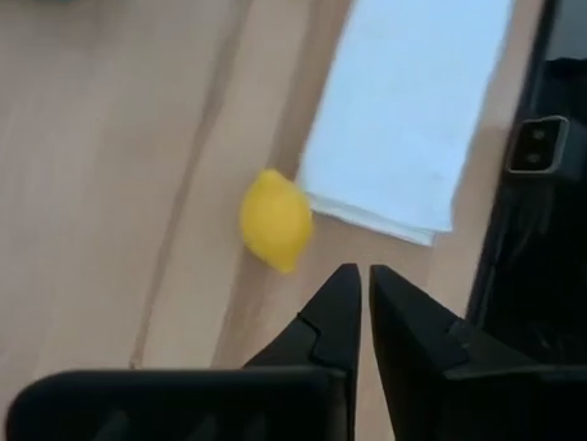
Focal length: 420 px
Input: Let's figure out how wide the yellow lemon is. (Unit: centimetres) Digits only.
Output: 4.3
Input: Find the depth of the yellow lemon. (Unit: centimetres) Digits only.
Output: 23.4
